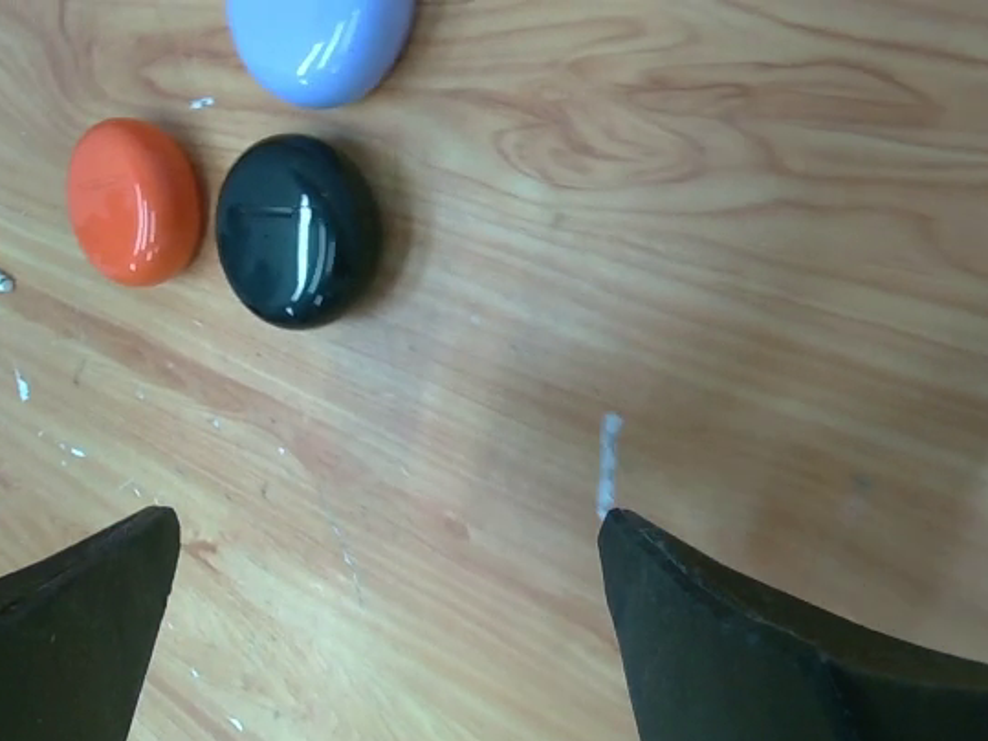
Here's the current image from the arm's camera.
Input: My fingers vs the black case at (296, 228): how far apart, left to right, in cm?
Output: left 2.3 cm
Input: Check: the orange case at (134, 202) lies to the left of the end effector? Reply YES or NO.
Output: YES
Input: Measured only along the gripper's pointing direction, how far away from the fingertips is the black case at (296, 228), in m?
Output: 0.068 m
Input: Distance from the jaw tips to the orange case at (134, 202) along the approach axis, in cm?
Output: 10.1 cm
